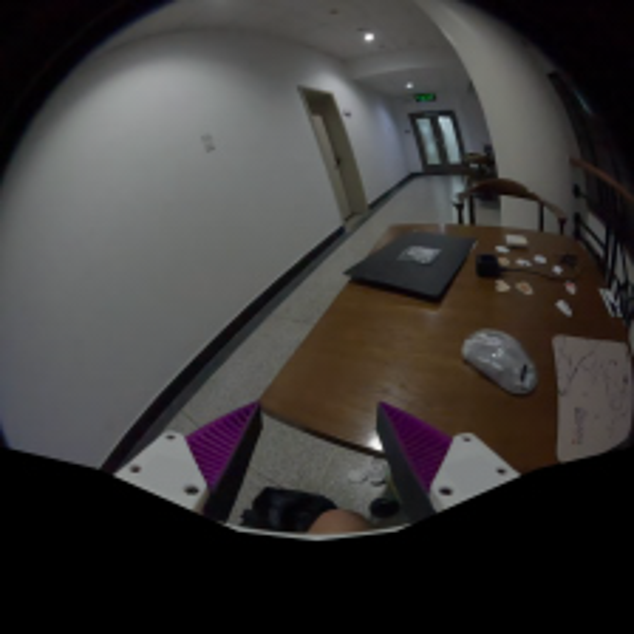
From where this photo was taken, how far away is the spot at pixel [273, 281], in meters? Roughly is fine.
2.30 m
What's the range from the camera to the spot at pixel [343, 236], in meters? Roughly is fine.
3.23 m
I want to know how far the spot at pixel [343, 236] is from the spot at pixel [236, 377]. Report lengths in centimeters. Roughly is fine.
237 cm
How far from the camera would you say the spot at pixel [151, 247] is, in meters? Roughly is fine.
1.29 m
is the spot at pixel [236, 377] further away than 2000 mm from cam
no
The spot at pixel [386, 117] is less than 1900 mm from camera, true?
no
